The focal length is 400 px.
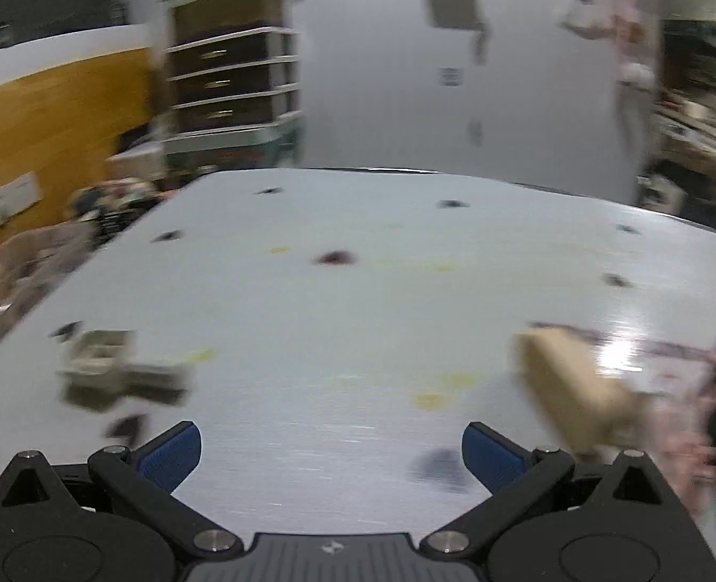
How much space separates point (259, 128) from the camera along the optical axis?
966 mm

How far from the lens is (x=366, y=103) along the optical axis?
1.136 m

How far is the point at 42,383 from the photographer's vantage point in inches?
9.48

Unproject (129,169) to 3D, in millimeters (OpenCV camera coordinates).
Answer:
(-683, -390, 1025)

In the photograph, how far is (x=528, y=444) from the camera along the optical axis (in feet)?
0.665

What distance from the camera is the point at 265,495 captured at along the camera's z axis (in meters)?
0.181

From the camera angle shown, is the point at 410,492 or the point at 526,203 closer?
the point at 410,492

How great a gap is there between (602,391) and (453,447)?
91mm

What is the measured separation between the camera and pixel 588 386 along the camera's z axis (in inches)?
7.39

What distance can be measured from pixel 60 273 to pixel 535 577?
59.7 cm

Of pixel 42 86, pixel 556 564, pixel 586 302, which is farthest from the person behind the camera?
pixel 42 86

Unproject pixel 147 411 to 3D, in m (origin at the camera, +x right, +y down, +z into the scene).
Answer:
(-0.137, 0.077, 0.224)

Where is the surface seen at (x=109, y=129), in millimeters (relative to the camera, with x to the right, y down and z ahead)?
(-773, -542, 1010)

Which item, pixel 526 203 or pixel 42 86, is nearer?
pixel 526 203

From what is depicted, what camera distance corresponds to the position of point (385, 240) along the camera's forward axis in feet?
1.338

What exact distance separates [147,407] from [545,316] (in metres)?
0.308

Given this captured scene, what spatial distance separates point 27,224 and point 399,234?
0.971m

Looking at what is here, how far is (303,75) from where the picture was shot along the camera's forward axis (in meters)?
1.118

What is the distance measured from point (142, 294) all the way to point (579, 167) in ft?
4.039

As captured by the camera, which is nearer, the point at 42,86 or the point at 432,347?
the point at 432,347

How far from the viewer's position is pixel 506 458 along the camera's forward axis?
10.1 centimetres

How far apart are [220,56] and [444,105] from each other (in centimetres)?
65.8

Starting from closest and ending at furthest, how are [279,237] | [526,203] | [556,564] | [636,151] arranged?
[556,564] < [279,237] < [526,203] < [636,151]
